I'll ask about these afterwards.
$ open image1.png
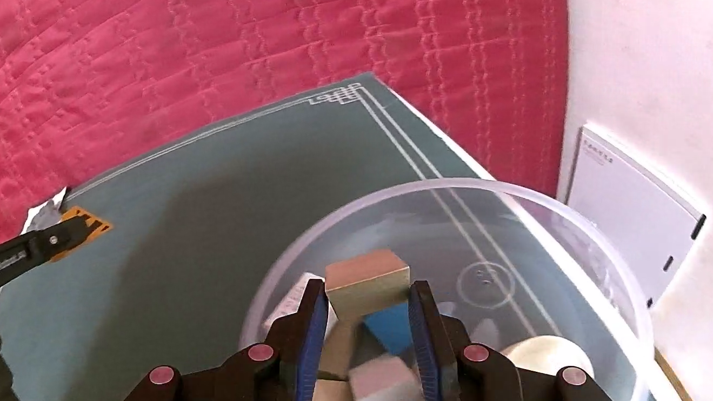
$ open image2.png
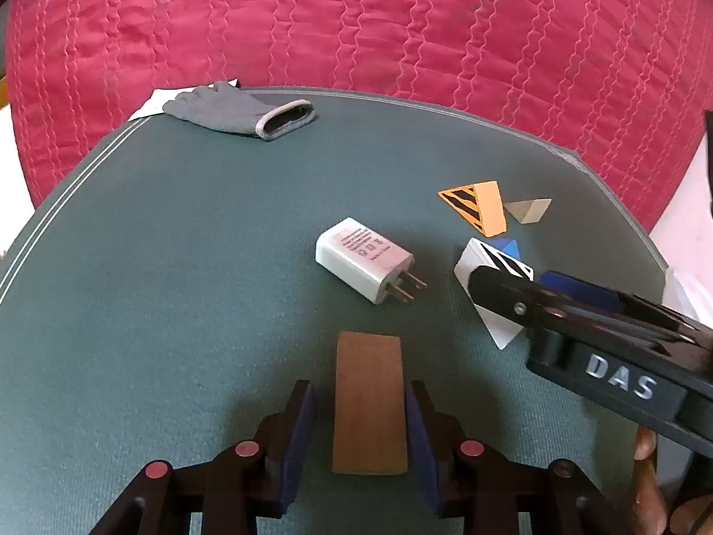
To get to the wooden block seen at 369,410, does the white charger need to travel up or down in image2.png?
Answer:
down
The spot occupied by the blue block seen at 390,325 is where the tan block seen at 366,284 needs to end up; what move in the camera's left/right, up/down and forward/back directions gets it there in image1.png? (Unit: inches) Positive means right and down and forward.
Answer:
+0.5, +1.5, +2.3
